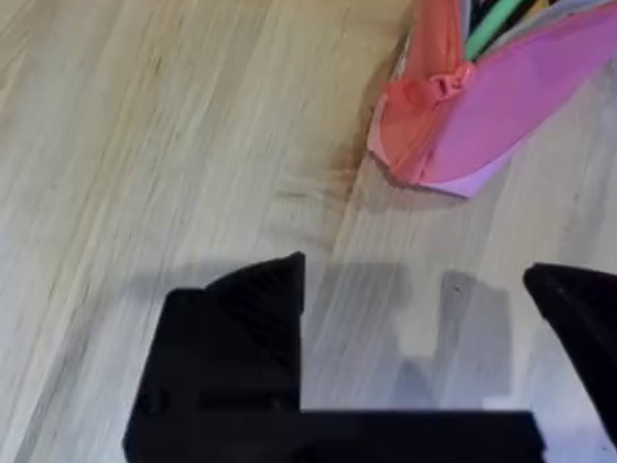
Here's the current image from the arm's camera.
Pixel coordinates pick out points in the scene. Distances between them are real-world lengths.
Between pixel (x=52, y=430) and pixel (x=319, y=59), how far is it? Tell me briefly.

11.0 in

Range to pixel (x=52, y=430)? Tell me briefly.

11.2 in, roughly.

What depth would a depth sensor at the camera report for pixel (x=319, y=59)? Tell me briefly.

Close to 12.9 in.

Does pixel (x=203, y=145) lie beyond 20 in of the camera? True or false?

false

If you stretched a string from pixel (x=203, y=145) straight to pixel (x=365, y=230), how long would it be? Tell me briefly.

approx 4.6 in

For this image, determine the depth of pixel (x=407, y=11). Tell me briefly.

Around 13.2 in.

